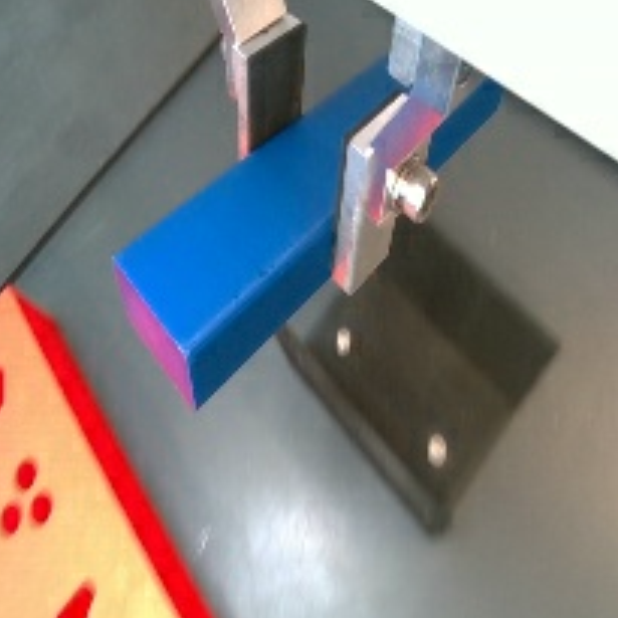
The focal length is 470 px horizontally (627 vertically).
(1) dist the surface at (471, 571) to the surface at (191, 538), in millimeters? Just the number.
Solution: 171
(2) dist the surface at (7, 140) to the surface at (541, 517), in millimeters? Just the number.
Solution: 419
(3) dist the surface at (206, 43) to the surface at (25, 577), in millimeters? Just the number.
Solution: 330
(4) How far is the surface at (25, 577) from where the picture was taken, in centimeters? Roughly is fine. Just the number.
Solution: 26
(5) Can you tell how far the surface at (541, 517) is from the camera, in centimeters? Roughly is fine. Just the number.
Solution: 28
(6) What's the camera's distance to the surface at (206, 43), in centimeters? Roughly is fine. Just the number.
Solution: 40
